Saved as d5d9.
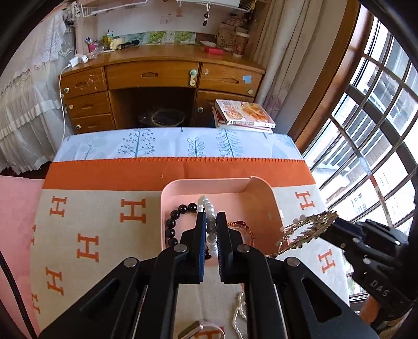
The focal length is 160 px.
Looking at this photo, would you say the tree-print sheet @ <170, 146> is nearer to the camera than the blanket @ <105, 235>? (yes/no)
No.

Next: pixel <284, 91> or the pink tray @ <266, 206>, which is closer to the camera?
pink tray @ <266, 206>

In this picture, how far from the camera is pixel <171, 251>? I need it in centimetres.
7.6

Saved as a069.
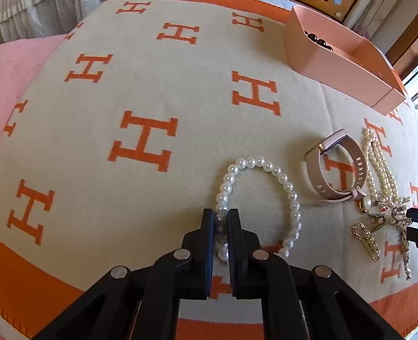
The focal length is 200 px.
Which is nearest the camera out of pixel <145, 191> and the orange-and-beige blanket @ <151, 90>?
pixel <145, 191>

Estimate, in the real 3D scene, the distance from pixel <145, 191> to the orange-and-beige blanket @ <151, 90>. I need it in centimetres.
8.8

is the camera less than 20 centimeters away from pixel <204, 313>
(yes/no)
Yes.

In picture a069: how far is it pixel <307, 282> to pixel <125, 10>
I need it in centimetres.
35.4

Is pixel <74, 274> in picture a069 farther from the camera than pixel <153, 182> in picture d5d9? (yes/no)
No.

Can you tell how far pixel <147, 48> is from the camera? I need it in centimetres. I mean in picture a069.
18.0

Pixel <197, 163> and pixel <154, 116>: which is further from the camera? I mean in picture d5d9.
pixel <154, 116>

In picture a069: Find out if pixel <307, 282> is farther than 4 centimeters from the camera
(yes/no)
Yes.

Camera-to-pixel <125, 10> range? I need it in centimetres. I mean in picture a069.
21.0

